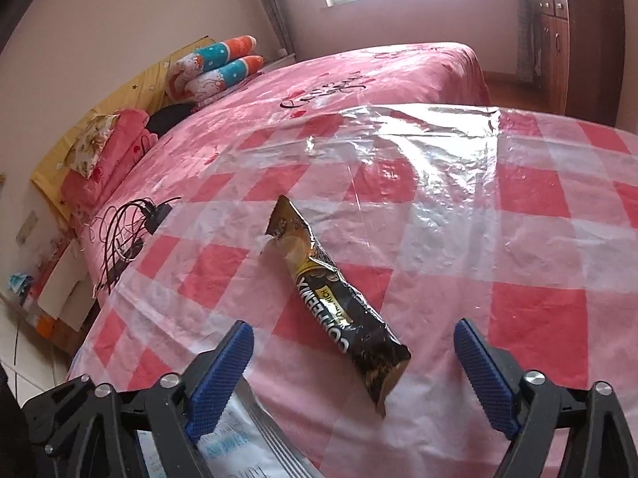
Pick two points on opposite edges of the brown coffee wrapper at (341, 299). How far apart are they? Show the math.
Real size ≈ 2.6 cm
Edges: (314, 317), (357, 289)
Apparent size = √((357 − 314)² + (317 − 289)²) = 51 px
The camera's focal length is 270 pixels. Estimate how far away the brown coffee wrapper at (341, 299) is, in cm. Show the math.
Distance = focal length × real size / apparent size = 270 × 2.6 / 51 = 13.8 cm
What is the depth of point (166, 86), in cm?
143.4
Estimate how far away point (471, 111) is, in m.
0.25
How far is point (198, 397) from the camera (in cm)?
6.2
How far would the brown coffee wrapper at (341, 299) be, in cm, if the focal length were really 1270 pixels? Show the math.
Distance = focal length × real size / apparent size = 1270 × 2.6 / 51 = 64.7 cm
